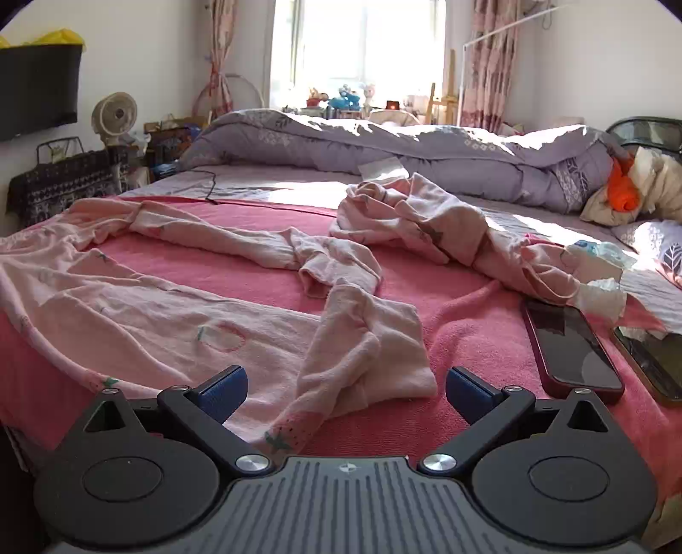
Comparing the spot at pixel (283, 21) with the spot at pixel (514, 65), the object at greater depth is the spot at pixel (283, 21).
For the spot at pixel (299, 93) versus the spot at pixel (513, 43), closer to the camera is the spot at pixel (513, 43).
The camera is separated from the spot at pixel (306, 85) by 9.2 feet.
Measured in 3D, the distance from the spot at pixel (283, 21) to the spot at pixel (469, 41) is 5.5 feet.
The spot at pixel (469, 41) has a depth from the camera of 5.8 feet.
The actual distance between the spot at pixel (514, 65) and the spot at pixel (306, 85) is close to 6.7 feet.
